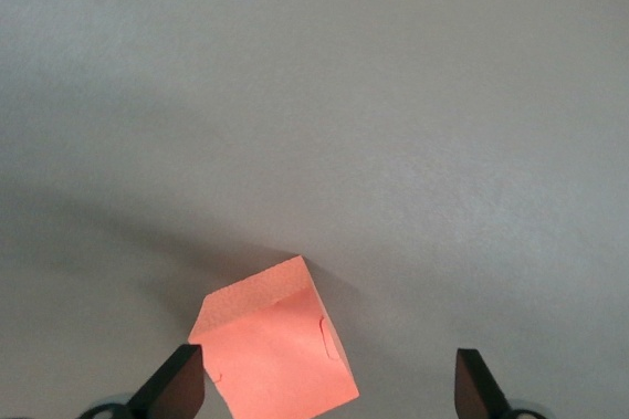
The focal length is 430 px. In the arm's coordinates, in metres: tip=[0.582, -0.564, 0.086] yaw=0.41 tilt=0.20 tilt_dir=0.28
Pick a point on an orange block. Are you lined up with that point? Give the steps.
Orange block: pixel (276, 355)
Where the gripper would land: (320, 338)
Offset right in the picture: about -0.020 m
Offset up in the picture: about -0.006 m
Picture right, in the arm's axes = (cos(yaw), sin(yaw)) = (cos(0.41), sin(0.41)) = (0.917, 0.399)
Picture up, in the arm's axes = (-sin(yaw), cos(yaw)) = (-0.399, 0.917)
Move = offset right * picture right + offset up * picture up = -0.020 * (0.917, 0.399) + (-0.006) * (-0.399, 0.917) = (-0.016, -0.013) m
New position = tip + move = (0.582, -0.564) + (-0.016, -0.013) = (0.566, -0.577) m
Distance to move = sqrt((-0.016)^2 + (-0.013)^2) = 0.021 m
Lined up (within 0.02 m)? 0.021 >= 0.02, so no
